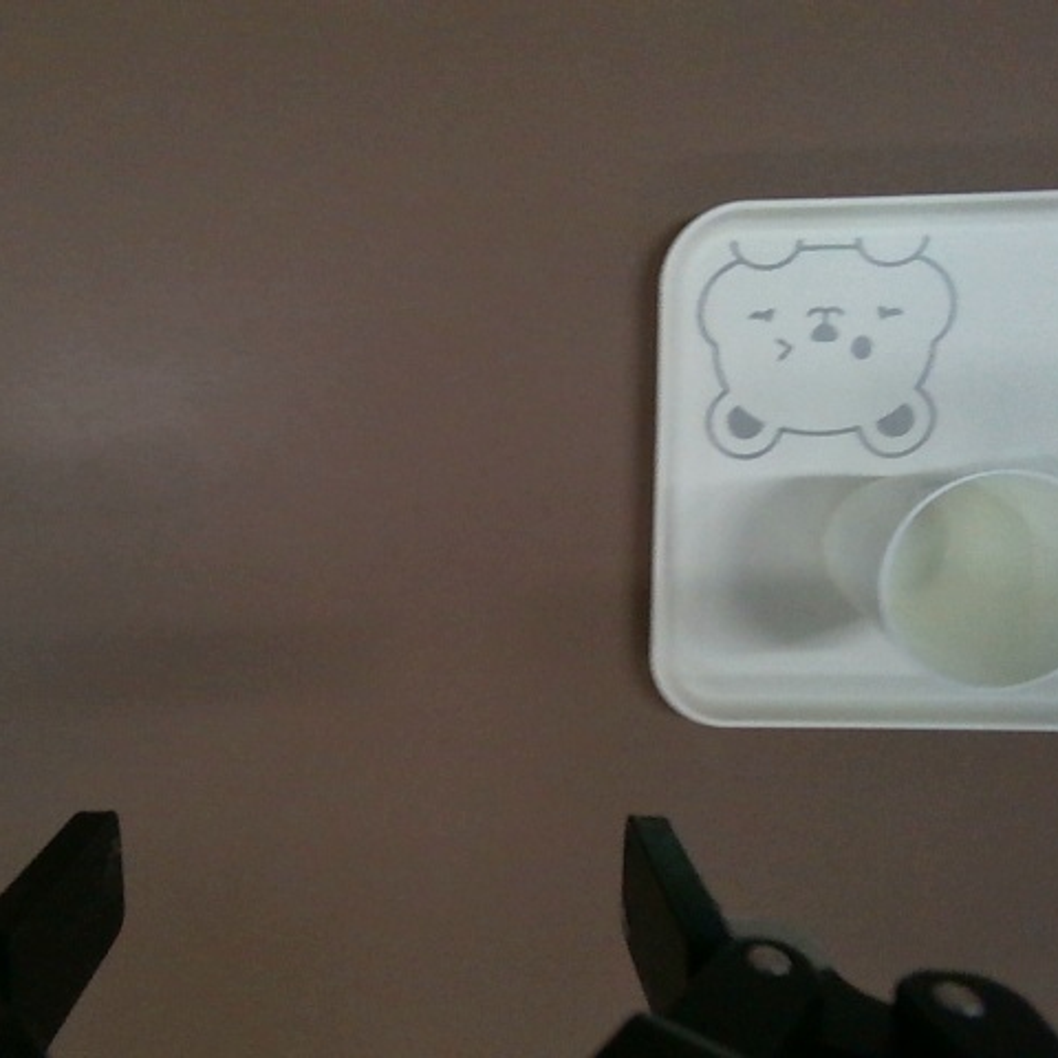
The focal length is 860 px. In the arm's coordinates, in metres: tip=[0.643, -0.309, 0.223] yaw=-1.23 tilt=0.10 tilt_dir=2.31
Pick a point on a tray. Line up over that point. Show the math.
Tray: pixel (1039, 287)
Spot straight below the gripper: (448, 611)
Gap right in the picture ≈ 0.243 m
Gap up in the picture ≈ 0.135 m
Picture right, in the arm's axes = (cos(yaw), sin(yaw)) = (cos(-1.23), sin(-1.23)) = (0.334, -0.942)
Picture up, in the arm's axes = (-sin(yaw), cos(yaw)) = (0.942, 0.334)
Move = gap right × picture right + gap up × picture up = 0.243 × (0.334, -0.942) + 0.135 × (0.942, 0.334) = (0.208, -0.184) m
Target = tip + move = (0.643, -0.309) + (0.208, -0.184) = (0.851, -0.493) m
Distance to move = √(0.208² + (-0.184)²) = 0.278 m
Already lined up (within 0.02 m)? 0.278 ≥ 0.02, so no
